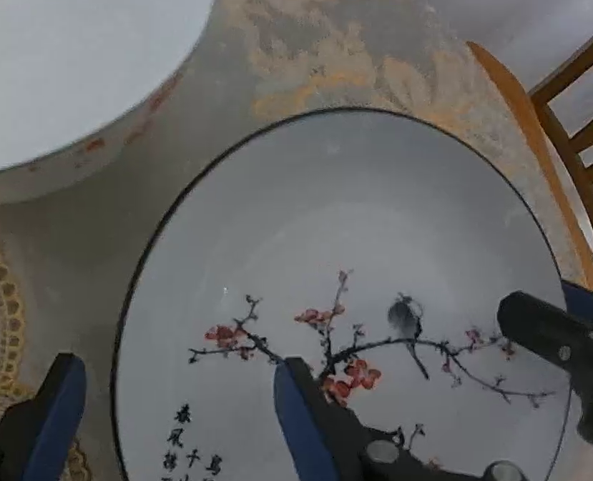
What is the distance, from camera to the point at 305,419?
9.7 centimetres

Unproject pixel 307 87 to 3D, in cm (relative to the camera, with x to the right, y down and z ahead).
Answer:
(0.7, -6.6, 18.3)

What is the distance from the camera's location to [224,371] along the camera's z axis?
13.1cm

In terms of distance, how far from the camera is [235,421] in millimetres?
128

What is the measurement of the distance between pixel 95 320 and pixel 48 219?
1.55 inches

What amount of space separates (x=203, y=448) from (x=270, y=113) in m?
0.127

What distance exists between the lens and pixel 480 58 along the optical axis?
681 mm

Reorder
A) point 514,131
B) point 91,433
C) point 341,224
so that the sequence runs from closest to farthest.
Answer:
point 91,433
point 341,224
point 514,131

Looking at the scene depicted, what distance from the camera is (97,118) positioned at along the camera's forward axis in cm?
8.7

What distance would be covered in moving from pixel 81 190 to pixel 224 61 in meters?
0.082

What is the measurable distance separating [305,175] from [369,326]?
57 mm

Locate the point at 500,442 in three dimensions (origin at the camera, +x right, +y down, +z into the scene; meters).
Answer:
(0.092, 0.081, 0.158)

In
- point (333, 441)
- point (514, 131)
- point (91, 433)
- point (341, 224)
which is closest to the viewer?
point (333, 441)

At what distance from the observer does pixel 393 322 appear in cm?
15.7

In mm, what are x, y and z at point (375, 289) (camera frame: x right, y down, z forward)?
(29, 17, 157)

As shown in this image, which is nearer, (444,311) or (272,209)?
(272,209)

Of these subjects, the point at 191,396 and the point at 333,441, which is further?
the point at 191,396

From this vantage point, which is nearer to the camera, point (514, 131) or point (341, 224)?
point (341, 224)

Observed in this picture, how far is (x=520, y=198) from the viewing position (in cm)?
16.5

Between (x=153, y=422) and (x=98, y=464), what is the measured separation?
34mm

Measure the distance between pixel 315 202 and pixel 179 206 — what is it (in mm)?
52

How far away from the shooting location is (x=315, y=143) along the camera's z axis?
0.142 m

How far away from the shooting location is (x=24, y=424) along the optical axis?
2.85 inches
